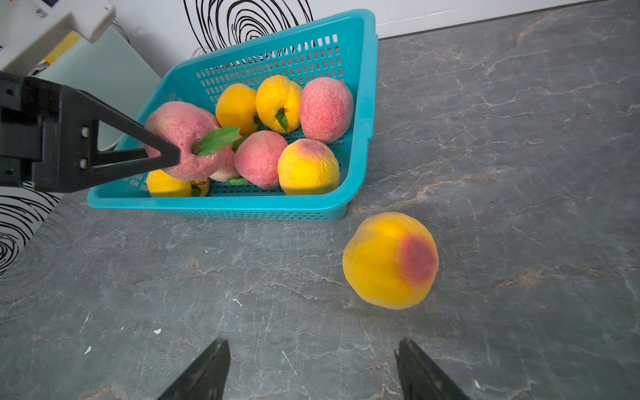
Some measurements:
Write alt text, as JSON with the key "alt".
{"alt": "Pink and yellow peaches in a teal plastic basket on a grey marbled surface, with a black gripper at the left and one peach outside the basket"}
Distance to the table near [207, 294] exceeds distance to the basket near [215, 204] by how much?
3.2 in
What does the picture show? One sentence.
A black gripper holds a pink peach with a green leaf over a teal basket of pink and yellow peaches, while another yellow peach lies on the dark grey marbled surface nearby.
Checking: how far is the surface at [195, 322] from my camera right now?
10.8 in
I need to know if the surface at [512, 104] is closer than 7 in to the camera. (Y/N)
N
